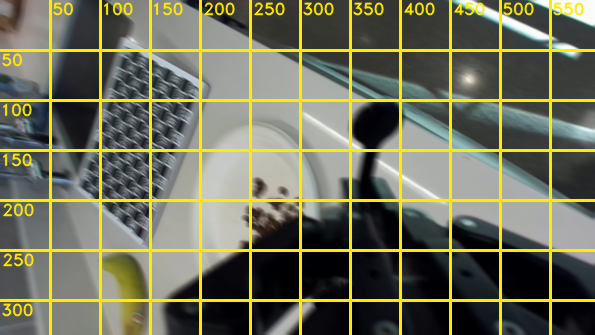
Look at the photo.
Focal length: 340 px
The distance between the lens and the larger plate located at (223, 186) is 0.46 m.
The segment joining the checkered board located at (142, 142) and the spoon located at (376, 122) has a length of 0.54 m.
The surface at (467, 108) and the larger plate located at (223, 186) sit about 1.01 m from each other.
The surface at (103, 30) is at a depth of 0.97 m.
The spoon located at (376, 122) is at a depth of 0.14 m.
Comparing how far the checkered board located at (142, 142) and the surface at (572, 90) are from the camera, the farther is the surface at (572, 90).
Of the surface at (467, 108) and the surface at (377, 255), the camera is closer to the surface at (377, 255).
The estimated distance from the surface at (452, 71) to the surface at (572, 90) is 0.36 m.
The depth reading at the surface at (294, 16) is 1.77 m.
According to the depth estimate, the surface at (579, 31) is 1.00 m from the camera.
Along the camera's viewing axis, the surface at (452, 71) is 1.23 m out.
